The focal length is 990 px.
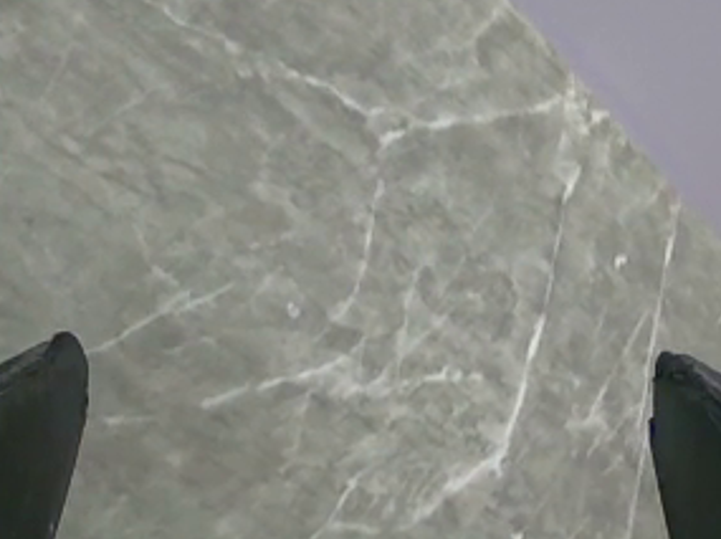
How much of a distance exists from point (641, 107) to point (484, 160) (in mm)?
145

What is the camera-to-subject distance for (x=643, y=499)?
1.948ft

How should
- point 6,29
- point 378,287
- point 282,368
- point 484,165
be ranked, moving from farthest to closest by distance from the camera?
point 484,165
point 378,287
point 282,368
point 6,29

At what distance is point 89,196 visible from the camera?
42.3cm

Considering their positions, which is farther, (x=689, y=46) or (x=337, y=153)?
(x=689, y=46)

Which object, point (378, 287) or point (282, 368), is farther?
point (378, 287)

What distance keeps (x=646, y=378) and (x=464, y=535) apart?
7.29 inches

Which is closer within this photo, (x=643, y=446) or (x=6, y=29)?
(x=6, y=29)

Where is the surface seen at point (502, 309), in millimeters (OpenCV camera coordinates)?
(80, 23, 556)

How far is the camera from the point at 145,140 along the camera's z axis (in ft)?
1.46

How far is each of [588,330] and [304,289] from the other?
205 millimetres

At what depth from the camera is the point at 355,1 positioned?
540mm

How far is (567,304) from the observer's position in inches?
23.23

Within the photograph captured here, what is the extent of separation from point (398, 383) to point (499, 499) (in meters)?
0.09

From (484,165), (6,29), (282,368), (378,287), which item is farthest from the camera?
(484,165)

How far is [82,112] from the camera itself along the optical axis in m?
0.43

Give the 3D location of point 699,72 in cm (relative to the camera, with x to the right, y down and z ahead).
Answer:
(21.3, -12.4, 60.9)

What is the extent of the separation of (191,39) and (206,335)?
0.463 ft

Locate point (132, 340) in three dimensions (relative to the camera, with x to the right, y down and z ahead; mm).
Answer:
(-95, 30, 420)

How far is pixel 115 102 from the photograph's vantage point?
43.9 centimetres

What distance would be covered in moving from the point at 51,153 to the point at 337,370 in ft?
0.54

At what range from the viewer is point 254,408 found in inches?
17.64

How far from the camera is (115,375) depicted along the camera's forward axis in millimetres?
412
